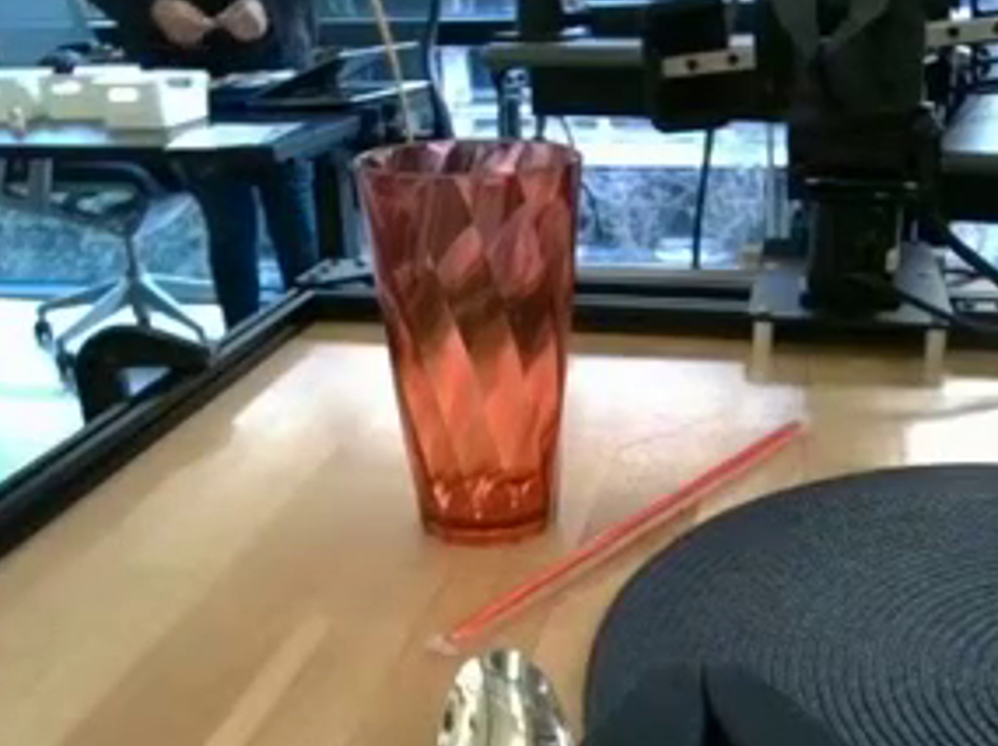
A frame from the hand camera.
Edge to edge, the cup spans 75 millimeters.
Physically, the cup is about 178 millimeters in length.
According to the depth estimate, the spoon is 355 millimeters from the camera.
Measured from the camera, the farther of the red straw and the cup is the red straw.
